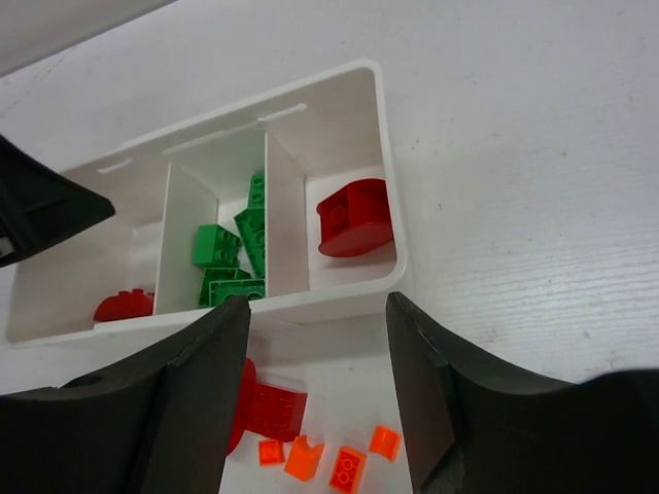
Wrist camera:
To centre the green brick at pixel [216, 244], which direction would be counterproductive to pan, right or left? Right
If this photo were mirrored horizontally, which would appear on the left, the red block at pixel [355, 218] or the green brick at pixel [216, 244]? The red block
